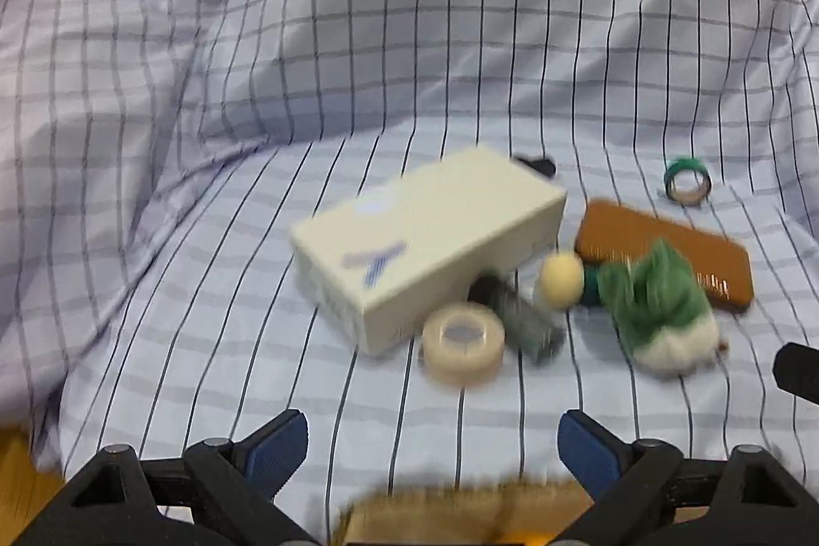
Please report the distance between the lens and the beige tape roll. Answer in a sentence. It's roughly 11.7 inches from the lens.
Give the depth of the cloth at (158, 105) relative to the camera. Answer in a sentence. The cloth at (158, 105) sits about 13.1 inches away.
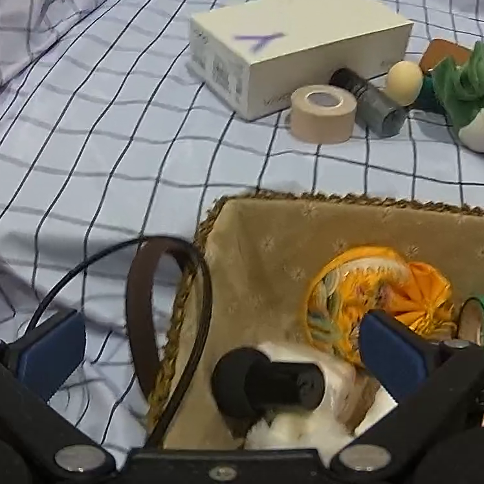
Please report the distance between the lens and the green cloth at (473, 86). Answer in a sentence. It's roughly 11.7 inches from the lens.
Give the depth of the beige tape roll relative to the camera. Answer in a sentence. The beige tape roll sits about 13.3 inches away.
